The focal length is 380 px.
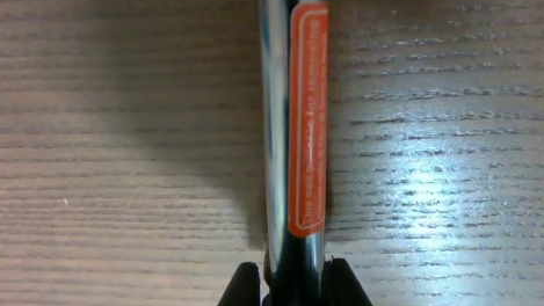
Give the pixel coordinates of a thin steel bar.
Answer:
(282,99)

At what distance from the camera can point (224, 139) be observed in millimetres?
93

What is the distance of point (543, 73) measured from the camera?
7.3 centimetres

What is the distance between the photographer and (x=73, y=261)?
0.125 metres

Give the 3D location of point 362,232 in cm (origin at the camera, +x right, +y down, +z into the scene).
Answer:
(2.5, 2.2, 10.3)

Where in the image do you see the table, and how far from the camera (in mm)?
[444, 187], 91 mm

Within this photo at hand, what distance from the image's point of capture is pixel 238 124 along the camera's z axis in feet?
0.295

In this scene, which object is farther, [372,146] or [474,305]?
[474,305]

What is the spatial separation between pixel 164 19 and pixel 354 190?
0.059 meters

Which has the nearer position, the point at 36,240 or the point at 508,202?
the point at 508,202

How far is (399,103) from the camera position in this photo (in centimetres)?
8.1

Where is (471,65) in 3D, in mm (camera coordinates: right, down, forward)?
(42, -18, 75)

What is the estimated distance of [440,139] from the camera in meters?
0.085

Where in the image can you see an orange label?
(309, 116)

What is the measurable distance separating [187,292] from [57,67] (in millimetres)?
78

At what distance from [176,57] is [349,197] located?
0.176ft

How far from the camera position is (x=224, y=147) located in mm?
94

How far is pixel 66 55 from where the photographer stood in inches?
3.43

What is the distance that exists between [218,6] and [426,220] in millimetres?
74

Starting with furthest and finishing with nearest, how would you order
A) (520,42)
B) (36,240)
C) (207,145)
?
1. (36,240)
2. (207,145)
3. (520,42)
